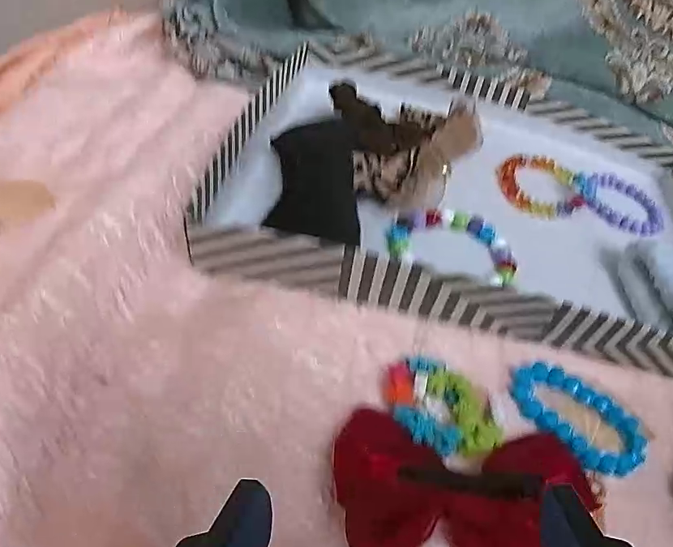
camera to the surface at (x=100, y=480) distance pls
Options: 8.8 cm | 16.8 cm
Answer:
16.8 cm
What is the direct line distance between the surface at (x=379, y=198) and the surface at (x=217, y=235)?
Options: 5.1 cm | 10.7 cm | 22.3 cm
Answer:
10.7 cm
Which lies at the greater depth: the surface at (x=217, y=235) or the surface at (x=379, y=198)?
Options: the surface at (x=379, y=198) | the surface at (x=217, y=235)
Answer:
the surface at (x=379, y=198)
Tell me the distance from the viewpoint to the surface at (x=592, y=290).
Options: 27.1 cm | 40.4 cm
Answer:
27.1 cm
In the actual world, the surface at (x=592, y=290) is how far from the surface at (x=336, y=19)?
Options: 143.9 cm | 69.1 cm | 33.1 cm | 15.9 cm
Answer:
33.1 cm
whether the surface at (x=351, y=429) is farther from the viewer than the surface at (x=336, y=19)
Options: Yes | No
Answer:
No
Need depth of the surface at (x=317, y=59) from the camera.
Options: 38.1 cm | 17.8 cm
Answer:
38.1 cm
